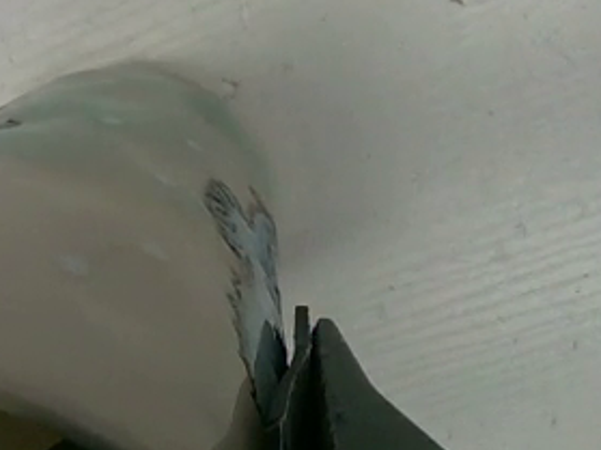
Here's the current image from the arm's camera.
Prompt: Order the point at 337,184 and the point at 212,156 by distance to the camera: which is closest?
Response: point at 212,156

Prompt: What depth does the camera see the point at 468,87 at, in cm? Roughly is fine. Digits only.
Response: 21

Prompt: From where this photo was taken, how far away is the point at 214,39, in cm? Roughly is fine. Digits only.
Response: 21

